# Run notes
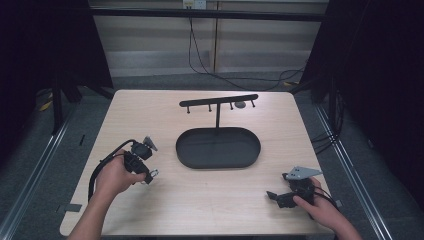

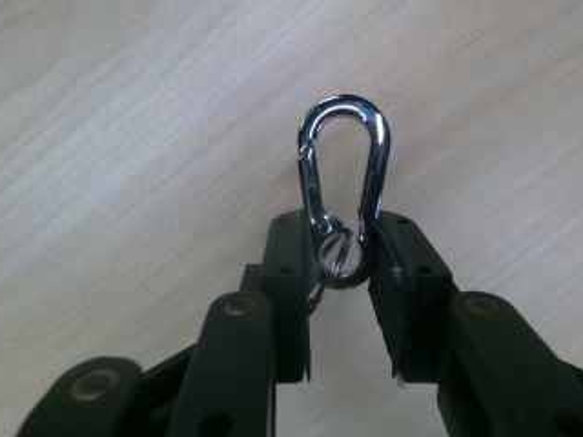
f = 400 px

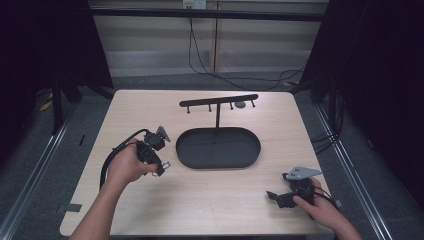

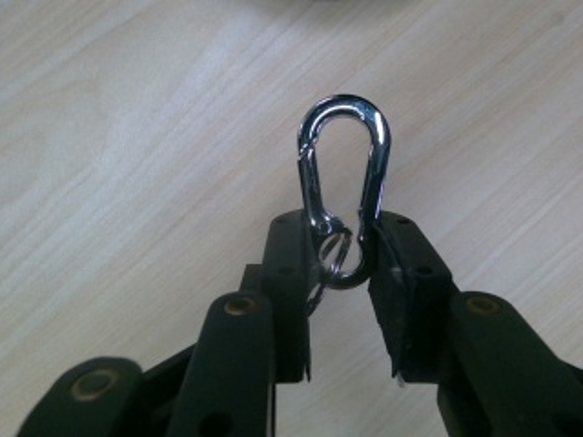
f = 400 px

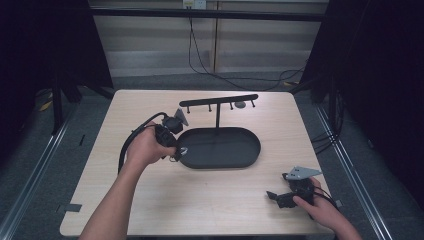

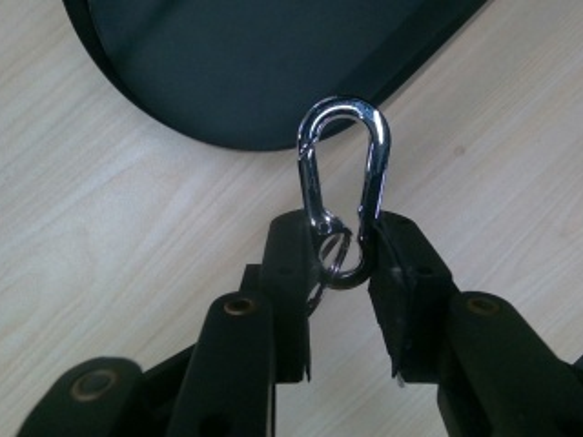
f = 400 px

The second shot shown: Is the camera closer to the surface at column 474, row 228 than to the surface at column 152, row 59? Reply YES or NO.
NO
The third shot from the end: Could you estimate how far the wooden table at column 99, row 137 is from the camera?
Approximately 0.158 m
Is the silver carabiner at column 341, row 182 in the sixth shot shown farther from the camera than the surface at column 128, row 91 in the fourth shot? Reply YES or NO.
YES
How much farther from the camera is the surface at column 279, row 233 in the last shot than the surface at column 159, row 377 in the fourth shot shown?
0.030 m
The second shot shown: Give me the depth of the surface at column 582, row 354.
Approximately 0.166 m
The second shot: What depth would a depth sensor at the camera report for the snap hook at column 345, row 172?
Approximately 0.143 m
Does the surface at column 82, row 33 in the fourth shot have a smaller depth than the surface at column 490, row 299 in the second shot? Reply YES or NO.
NO
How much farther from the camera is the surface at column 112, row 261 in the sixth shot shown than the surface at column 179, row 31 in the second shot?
0.065 m
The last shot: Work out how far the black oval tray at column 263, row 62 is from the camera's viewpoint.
Approximately 0.192 m
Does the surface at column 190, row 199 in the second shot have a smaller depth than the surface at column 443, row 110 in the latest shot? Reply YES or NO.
YES
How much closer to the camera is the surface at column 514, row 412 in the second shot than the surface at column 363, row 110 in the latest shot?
0.047 m
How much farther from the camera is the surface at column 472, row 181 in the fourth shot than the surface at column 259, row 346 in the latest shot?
0.116 m
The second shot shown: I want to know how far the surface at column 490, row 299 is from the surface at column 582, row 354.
Approximately 0.135 m
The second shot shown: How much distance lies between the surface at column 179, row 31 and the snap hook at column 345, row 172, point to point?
Approximately 0.073 m
